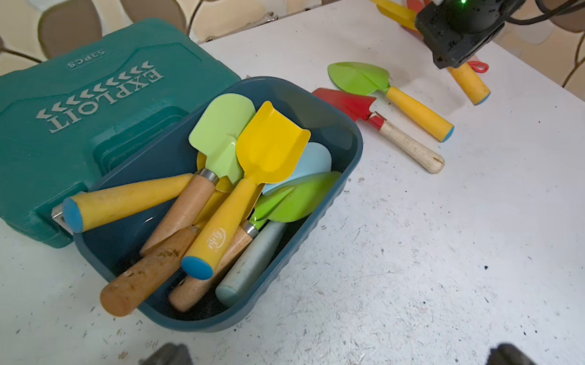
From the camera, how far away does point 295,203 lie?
30.1cm

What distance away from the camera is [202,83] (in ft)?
1.234

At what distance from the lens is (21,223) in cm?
28.7

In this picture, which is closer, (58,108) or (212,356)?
(212,356)

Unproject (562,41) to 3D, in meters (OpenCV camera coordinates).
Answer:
(0.497, -0.244, 0.505)

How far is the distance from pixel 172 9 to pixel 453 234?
0.489m

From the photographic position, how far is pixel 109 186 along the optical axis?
29.1 centimetres

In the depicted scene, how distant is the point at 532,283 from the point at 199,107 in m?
0.388

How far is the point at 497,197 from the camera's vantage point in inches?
13.93

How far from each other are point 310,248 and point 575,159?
397mm

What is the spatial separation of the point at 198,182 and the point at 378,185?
0.652 feet

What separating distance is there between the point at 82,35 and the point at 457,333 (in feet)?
1.836

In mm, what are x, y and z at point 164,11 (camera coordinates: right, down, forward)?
(-181, -234, 491)

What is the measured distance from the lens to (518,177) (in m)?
0.370

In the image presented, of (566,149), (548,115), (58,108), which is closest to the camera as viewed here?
(58,108)

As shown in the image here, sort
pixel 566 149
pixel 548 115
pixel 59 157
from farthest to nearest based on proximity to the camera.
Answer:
pixel 548 115
pixel 566 149
pixel 59 157

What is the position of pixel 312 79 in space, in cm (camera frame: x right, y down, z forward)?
(3.4, -14.8, 47.7)

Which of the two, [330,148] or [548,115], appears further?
[548,115]

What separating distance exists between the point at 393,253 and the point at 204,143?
0.709 ft

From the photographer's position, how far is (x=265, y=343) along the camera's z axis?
276 mm

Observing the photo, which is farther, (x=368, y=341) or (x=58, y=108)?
(x=58, y=108)

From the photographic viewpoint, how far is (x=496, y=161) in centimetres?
38.5

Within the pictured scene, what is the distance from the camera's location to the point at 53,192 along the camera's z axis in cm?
29.7
